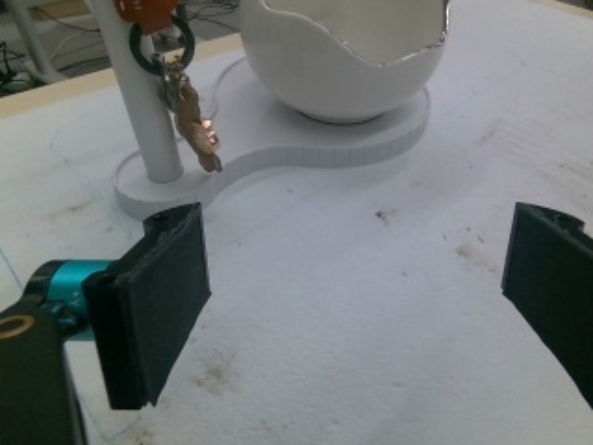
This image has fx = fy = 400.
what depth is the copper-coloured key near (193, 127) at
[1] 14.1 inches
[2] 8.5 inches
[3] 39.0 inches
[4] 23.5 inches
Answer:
[2]
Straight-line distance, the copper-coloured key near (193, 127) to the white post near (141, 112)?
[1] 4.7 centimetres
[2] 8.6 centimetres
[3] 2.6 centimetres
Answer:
[3]
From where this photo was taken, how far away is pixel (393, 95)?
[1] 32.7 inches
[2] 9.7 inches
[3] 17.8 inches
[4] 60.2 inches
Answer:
[2]
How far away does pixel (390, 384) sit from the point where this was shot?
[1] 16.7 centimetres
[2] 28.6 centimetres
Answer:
[1]
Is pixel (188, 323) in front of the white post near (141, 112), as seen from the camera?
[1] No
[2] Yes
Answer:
[2]
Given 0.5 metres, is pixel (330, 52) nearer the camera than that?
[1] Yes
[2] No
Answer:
[1]
